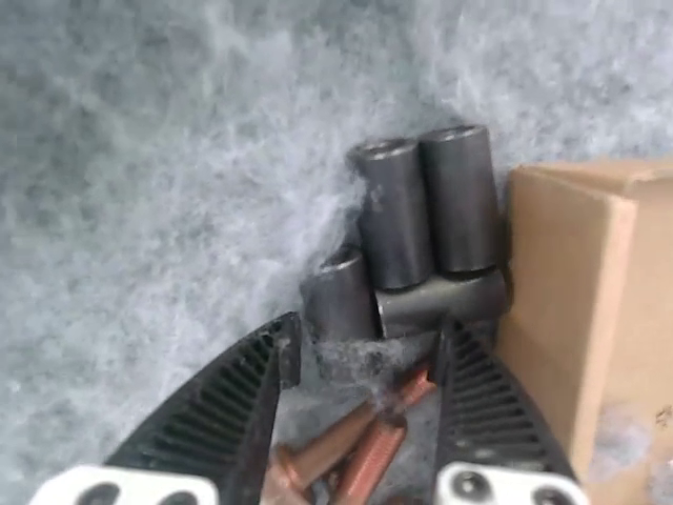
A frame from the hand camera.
Point <566, 420> has a depth from the camera of 4.3 inches.
Point <48, 469> has a depth from the camera of 5.0 inches.
Point <638, 19> has a depth from the camera of 5.1 inches.
Point <509, 54> has a depth from the camera of 4.9 inches.
Point <202, 374> has a depth from the camera of 4.0 inches.
